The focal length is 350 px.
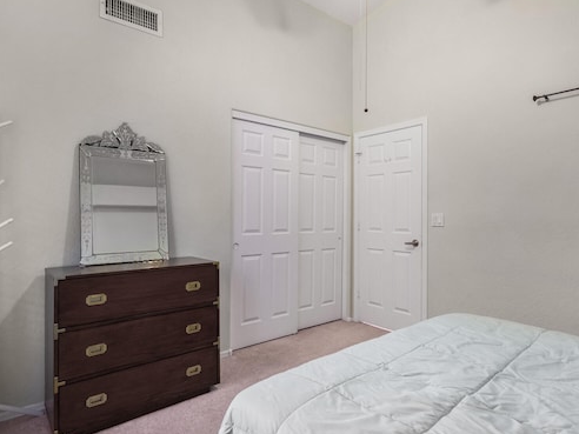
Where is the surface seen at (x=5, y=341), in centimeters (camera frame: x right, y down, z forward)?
(-166, 73, 207)

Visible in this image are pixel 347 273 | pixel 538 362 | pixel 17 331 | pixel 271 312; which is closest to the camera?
pixel 538 362

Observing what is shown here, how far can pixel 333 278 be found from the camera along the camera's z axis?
3848 millimetres

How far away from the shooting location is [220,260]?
9.65ft

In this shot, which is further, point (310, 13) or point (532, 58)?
point (310, 13)

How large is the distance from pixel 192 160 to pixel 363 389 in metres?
2.22

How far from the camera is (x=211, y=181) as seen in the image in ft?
9.46

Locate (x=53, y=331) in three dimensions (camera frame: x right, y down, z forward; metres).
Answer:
(-1.21, 0.59, 1.82)

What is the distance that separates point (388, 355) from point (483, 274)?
196 centimetres

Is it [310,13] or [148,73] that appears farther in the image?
[310,13]

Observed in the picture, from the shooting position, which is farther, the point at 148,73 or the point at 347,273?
the point at 347,273

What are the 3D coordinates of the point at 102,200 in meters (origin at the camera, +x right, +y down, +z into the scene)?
(-1.24, -0.11, 2.35)

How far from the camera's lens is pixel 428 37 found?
3.23 metres

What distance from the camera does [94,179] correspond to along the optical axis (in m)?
2.33

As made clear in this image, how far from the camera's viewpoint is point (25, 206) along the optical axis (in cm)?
213

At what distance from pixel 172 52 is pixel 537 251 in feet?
10.3

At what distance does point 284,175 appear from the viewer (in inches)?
133

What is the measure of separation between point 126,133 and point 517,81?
9.64 feet

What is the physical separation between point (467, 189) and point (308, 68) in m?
1.94

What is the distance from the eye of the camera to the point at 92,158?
7.62ft

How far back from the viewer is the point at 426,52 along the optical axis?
10.6 ft

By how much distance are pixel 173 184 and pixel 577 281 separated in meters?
2.99

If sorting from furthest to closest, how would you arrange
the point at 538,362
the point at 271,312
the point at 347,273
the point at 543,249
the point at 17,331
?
the point at 347,273 → the point at 271,312 → the point at 543,249 → the point at 17,331 → the point at 538,362
